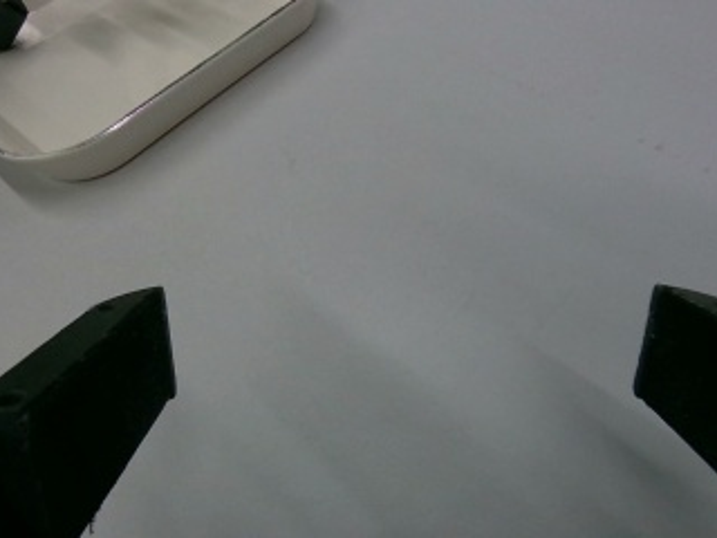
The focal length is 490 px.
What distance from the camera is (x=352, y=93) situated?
0.185m

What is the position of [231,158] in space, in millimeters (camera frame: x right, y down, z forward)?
(-45, -39, 173)

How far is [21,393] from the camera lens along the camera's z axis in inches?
2.29

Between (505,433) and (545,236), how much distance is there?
2.31 inches

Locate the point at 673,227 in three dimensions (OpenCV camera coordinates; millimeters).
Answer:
(89, -12, 137)

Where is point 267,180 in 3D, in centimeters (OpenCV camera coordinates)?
(-3.1, -3.0, 16.5)

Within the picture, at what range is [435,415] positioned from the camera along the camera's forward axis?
11.6cm

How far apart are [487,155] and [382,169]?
3.5cm

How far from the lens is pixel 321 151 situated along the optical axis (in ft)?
0.555

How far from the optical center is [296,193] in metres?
0.160

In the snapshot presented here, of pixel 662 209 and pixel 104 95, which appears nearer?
pixel 662 209

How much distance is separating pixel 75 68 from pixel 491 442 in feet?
0.737

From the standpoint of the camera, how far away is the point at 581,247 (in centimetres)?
13.7

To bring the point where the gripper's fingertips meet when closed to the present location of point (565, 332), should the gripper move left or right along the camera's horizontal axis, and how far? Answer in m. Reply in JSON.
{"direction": "right", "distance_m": 0.044}

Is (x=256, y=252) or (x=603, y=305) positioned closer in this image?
(x=603, y=305)

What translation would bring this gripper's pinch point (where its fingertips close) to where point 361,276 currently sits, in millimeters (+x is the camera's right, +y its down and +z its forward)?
(-8, -4, 27)

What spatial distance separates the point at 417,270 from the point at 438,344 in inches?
0.91

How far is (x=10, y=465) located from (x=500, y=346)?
10.2 centimetres

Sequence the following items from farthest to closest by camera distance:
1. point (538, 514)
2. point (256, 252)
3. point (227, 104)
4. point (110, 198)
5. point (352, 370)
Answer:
point (227, 104)
point (110, 198)
point (256, 252)
point (352, 370)
point (538, 514)

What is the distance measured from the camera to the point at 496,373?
12.0 cm

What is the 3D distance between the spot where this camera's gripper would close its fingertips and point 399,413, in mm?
29

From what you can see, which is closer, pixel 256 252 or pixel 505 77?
pixel 256 252

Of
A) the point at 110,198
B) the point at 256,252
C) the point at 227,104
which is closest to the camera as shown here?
the point at 256,252

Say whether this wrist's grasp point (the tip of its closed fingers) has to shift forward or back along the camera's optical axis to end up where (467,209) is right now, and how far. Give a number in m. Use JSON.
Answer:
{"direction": "forward", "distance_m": 0.036}

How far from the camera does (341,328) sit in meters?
0.131

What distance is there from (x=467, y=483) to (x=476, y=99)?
130 millimetres

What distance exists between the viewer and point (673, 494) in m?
0.101
